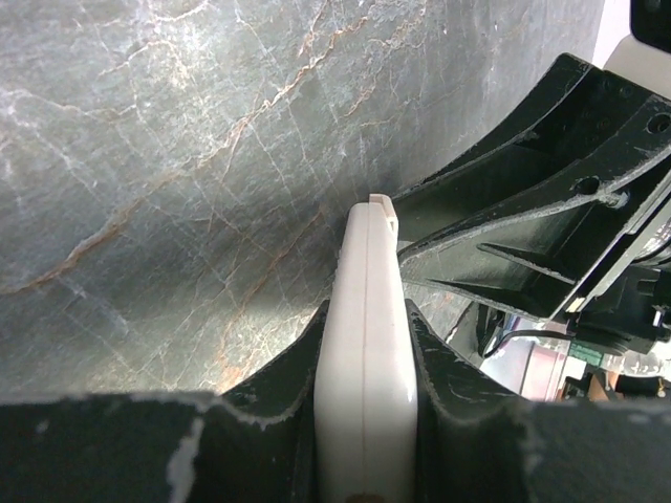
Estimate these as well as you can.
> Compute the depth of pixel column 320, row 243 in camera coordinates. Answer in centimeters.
~17.8 centimeters.
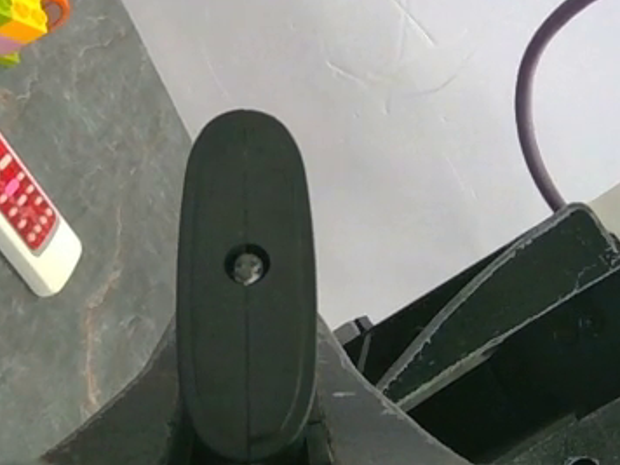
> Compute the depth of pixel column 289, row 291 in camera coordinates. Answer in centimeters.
~7.9 centimeters.
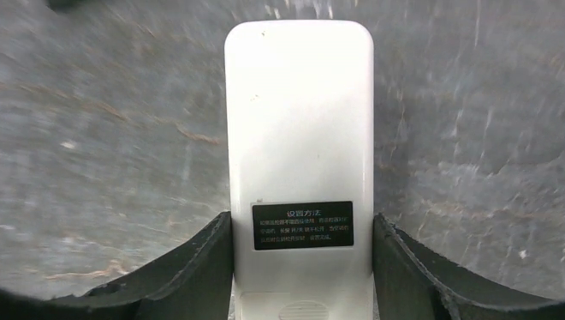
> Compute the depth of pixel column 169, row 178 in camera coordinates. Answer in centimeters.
~22.3 centimeters.
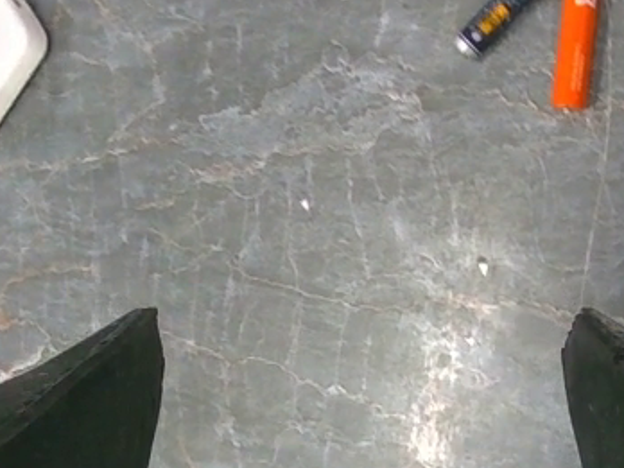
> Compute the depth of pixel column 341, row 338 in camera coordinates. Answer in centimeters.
~27.6 centimeters.
